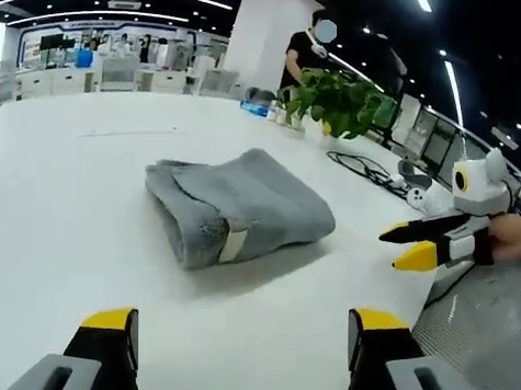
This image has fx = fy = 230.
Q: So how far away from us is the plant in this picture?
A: About 66.6 centimeters from the camera.
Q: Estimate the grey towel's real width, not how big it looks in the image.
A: It measures about 18.9 centimeters.
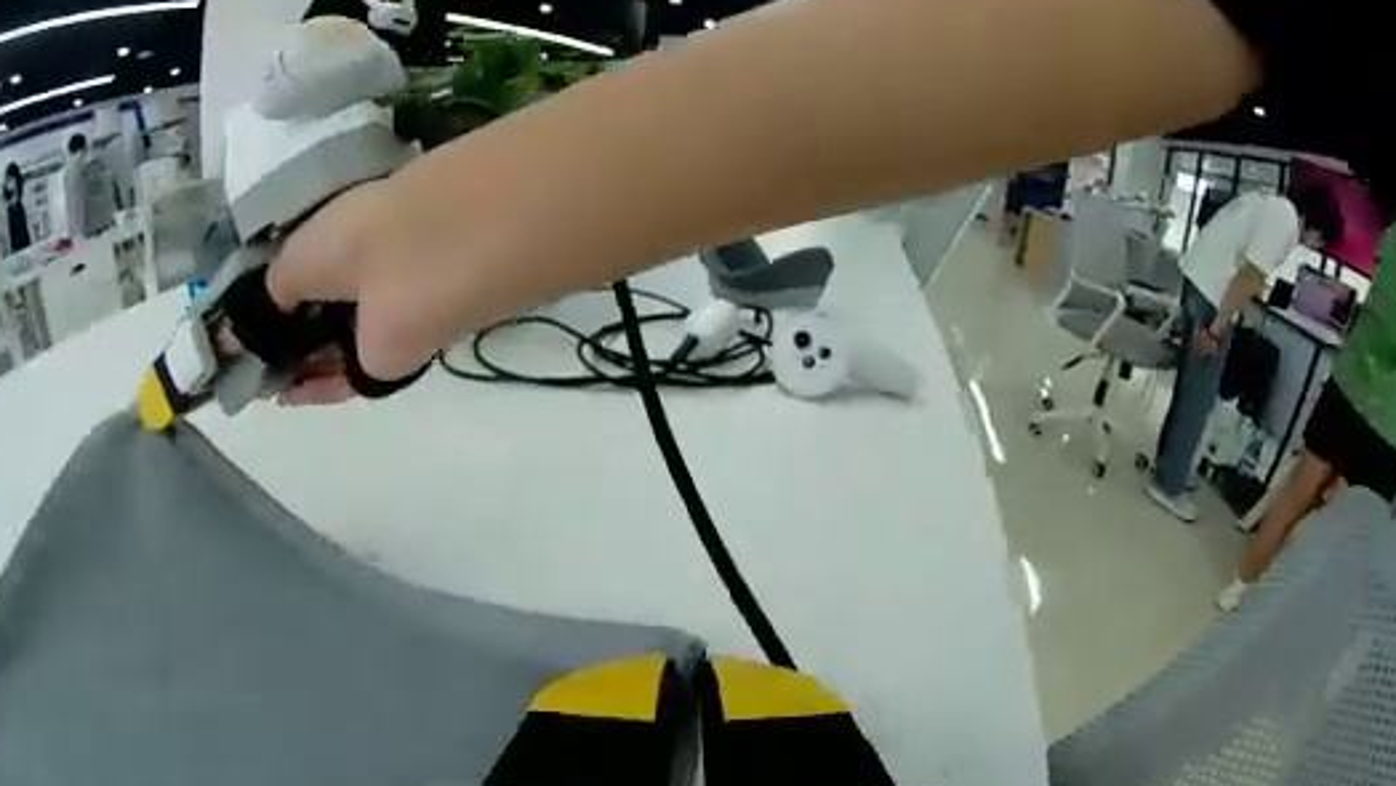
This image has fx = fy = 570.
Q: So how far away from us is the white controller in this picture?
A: About 45.4 centimeters from the camera.
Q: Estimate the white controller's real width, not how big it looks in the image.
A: It measures about 5.7 centimeters.
